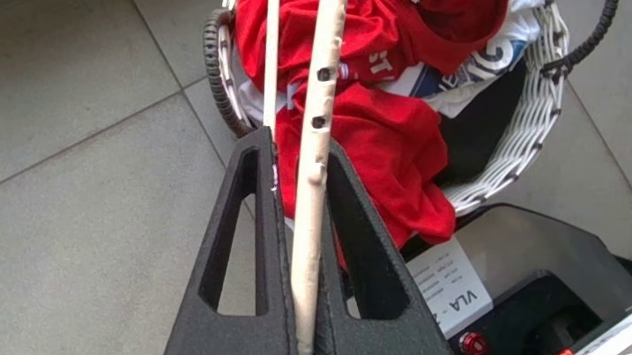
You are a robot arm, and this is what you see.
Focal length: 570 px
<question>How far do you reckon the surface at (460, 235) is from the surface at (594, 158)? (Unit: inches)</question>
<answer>~19.6 inches</answer>
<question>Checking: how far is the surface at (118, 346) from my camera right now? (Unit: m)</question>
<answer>~0.811 metres</answer>
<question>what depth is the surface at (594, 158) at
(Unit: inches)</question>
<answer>~42.3 inches</answer>
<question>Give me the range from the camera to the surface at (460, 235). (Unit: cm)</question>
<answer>~69.8 centimetres</answer>
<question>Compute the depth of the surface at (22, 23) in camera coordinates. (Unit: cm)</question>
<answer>~81.1 centimetres</answer>
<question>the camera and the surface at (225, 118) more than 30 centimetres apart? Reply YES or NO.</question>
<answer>YES</answer>
